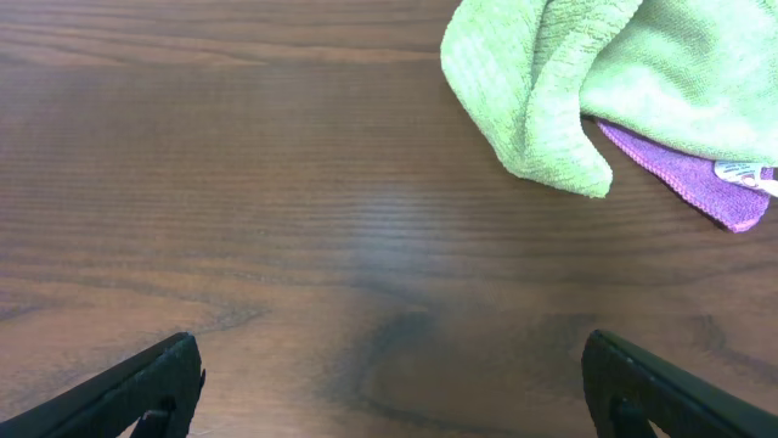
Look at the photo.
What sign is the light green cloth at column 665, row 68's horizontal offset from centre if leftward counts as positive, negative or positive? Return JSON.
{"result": "negative"}

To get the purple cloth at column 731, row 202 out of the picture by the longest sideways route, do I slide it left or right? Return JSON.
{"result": "left"}

